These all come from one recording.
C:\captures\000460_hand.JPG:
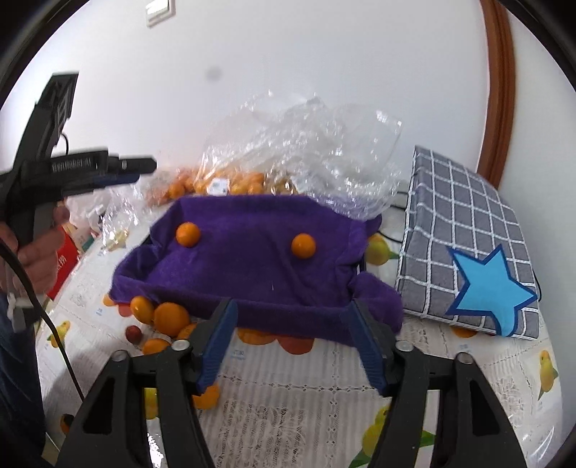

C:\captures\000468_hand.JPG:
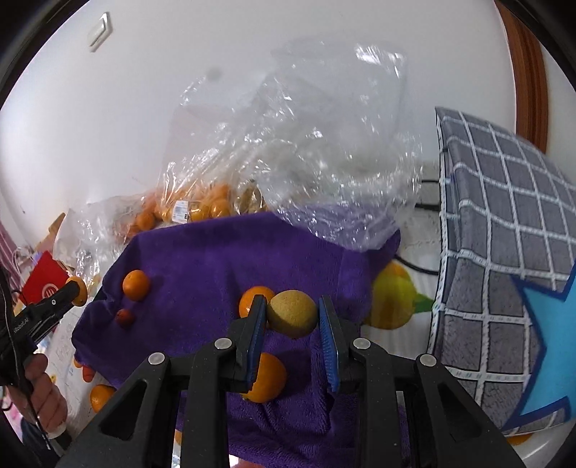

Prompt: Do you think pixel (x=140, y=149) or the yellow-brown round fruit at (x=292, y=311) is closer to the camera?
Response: the yellow-brown round fruit at (x=292, y=311)

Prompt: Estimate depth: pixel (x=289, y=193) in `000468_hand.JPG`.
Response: ~224mm

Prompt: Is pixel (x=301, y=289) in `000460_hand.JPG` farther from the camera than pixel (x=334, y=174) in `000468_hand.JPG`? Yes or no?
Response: yes

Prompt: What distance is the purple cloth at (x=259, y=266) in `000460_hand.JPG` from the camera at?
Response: ~289mm

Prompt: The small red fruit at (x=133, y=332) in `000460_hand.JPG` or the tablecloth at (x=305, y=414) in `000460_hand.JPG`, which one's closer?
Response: the tablecloth

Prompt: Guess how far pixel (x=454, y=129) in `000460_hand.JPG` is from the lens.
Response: ~373mm

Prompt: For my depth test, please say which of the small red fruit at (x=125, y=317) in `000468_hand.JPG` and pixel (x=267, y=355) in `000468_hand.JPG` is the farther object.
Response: the small red fruit at (x=125, y=317) in `000468_hand.JPG`

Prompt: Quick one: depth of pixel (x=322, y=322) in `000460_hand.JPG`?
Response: ~200mm

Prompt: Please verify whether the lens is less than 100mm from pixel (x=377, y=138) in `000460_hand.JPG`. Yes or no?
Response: no

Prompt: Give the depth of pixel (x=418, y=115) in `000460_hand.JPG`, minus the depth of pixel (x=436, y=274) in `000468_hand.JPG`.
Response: 219mm

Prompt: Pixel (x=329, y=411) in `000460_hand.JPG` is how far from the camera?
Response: ~155mm

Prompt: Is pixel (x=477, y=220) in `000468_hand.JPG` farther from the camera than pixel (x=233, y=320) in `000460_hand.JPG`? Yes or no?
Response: yes

